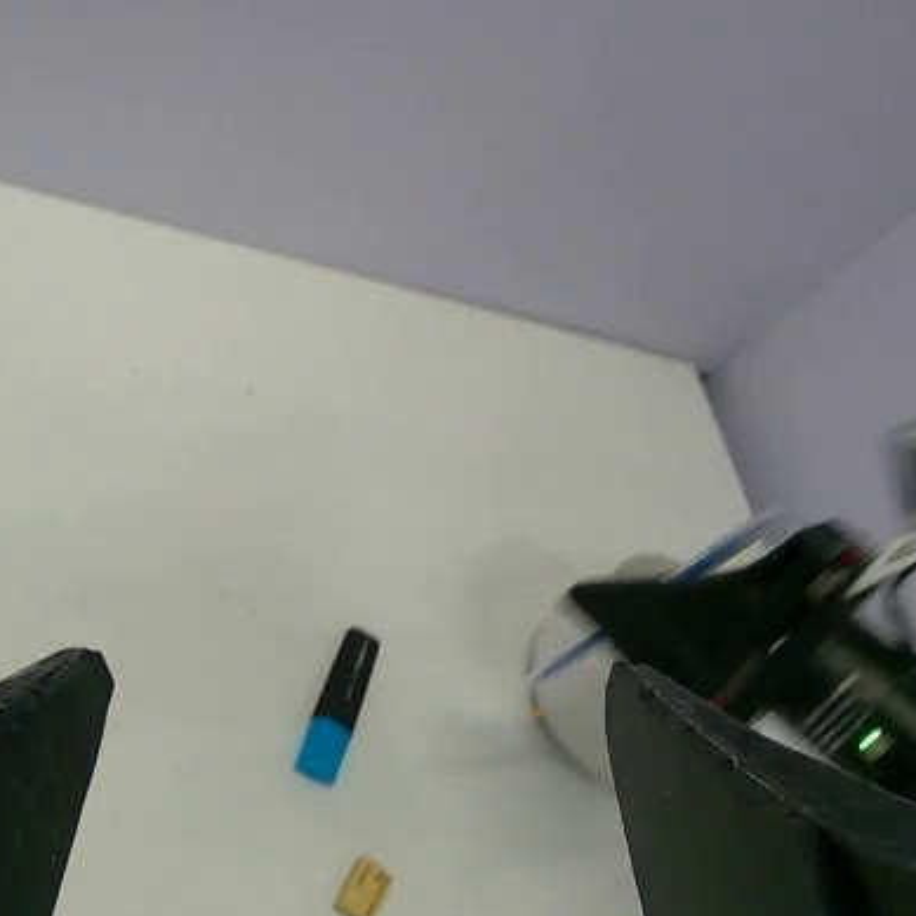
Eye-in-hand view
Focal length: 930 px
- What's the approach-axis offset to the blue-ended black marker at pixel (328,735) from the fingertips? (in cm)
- Around 18.9 centimeters forward.
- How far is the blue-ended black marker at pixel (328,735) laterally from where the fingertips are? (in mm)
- Roughly 31 millimeters left.
